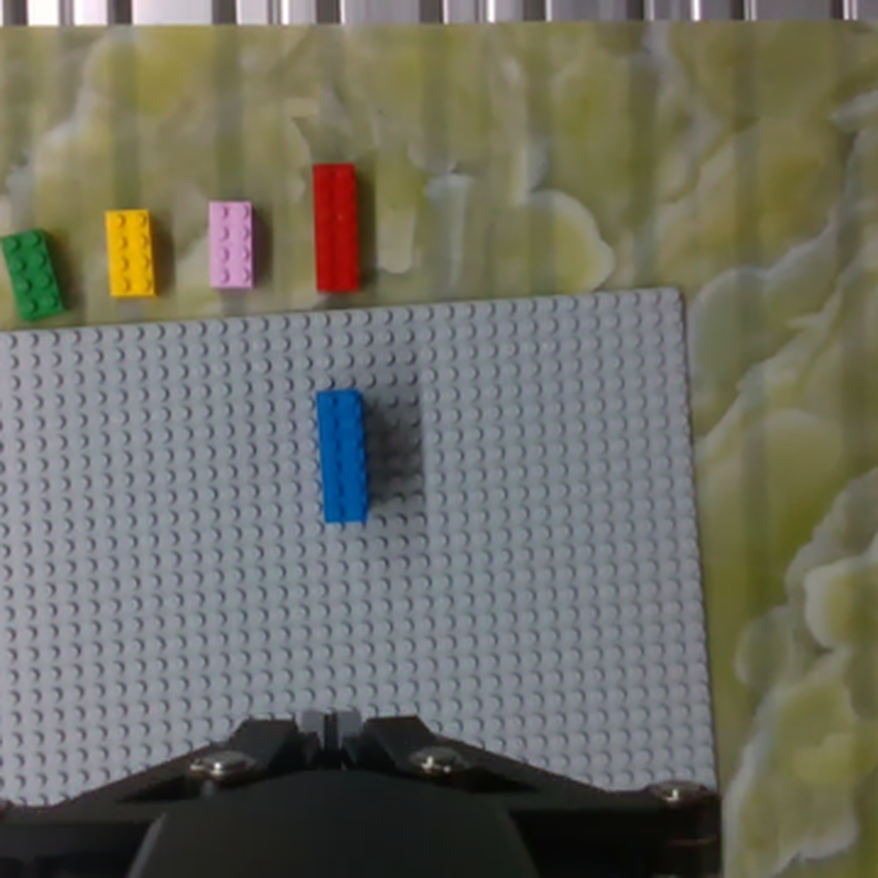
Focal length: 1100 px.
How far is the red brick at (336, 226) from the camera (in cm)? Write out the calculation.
True size ≈ 4.7 cm
Edges: (334, 163), (339, 290)
Size in the image = √((339 - 334)² + (290 - 163)²) = 127 px
Depth = focal length × true size / size in the image = 1100 × 4.7 / 127 = 40.7 cm
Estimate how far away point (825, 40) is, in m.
0.42
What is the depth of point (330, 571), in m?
0.42
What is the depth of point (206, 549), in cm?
41.7
